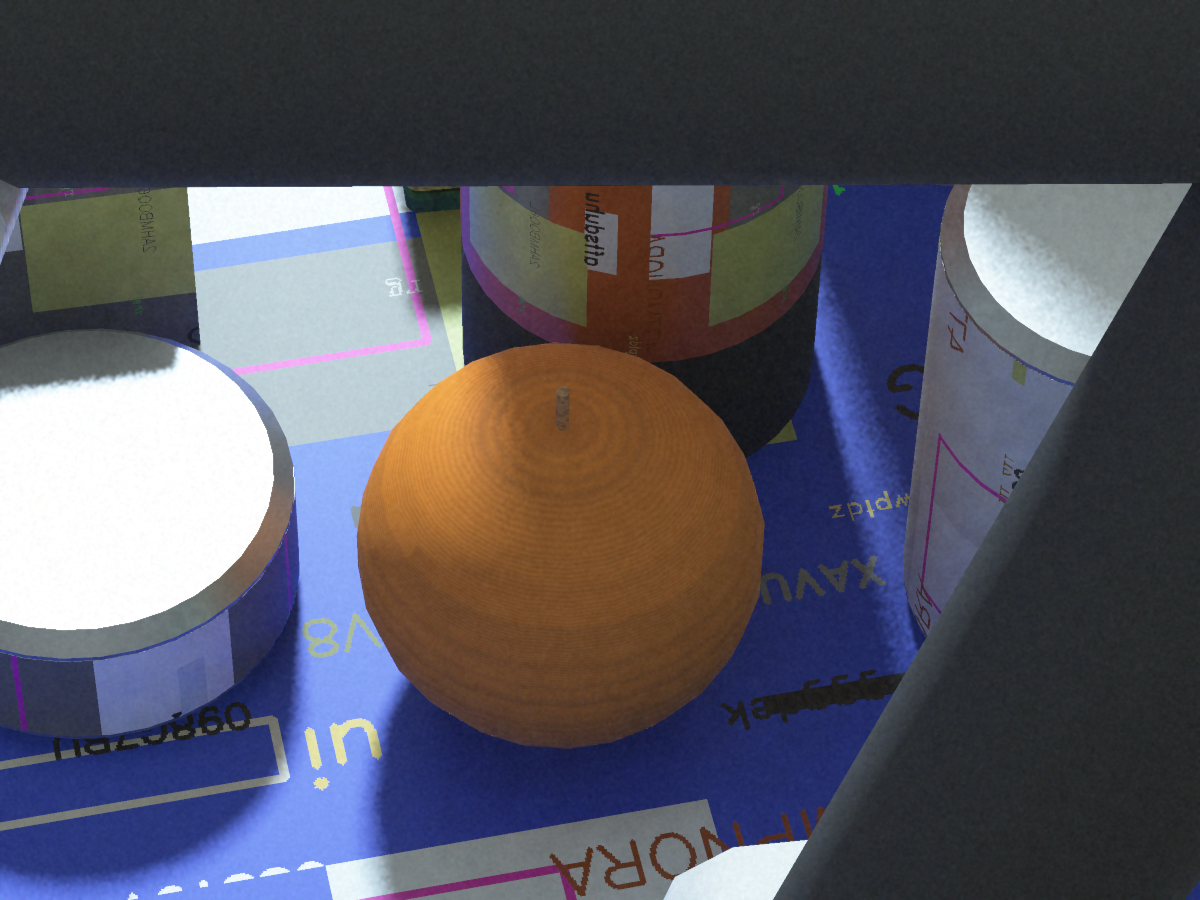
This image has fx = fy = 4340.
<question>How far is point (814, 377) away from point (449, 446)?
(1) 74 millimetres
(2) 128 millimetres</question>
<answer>(2)</answer>
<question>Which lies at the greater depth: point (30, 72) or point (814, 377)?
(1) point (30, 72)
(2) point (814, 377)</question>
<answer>(2)</answer>
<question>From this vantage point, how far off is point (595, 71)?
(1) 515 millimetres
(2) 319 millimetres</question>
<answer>(1)</answer>
